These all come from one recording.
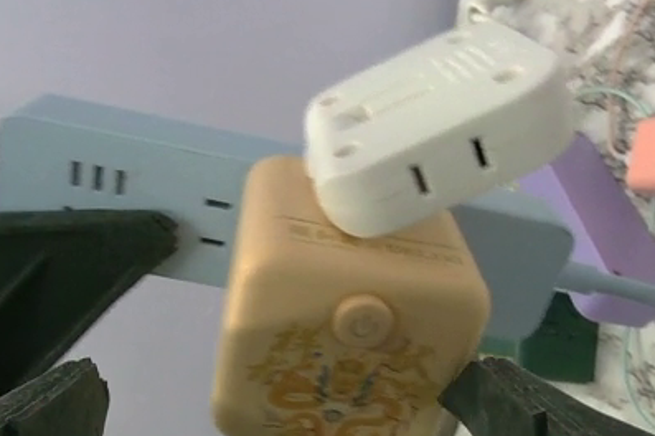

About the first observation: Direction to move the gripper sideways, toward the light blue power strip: left.
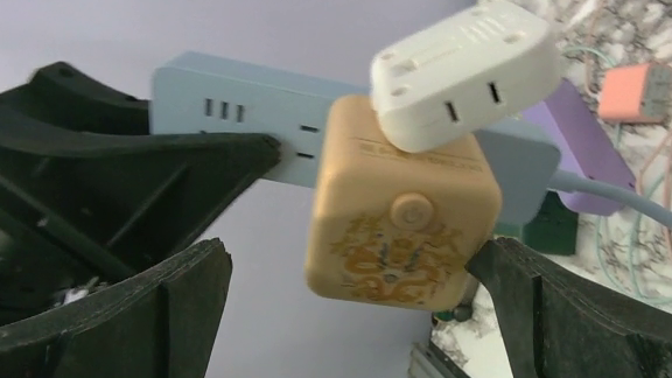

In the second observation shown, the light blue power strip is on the left.
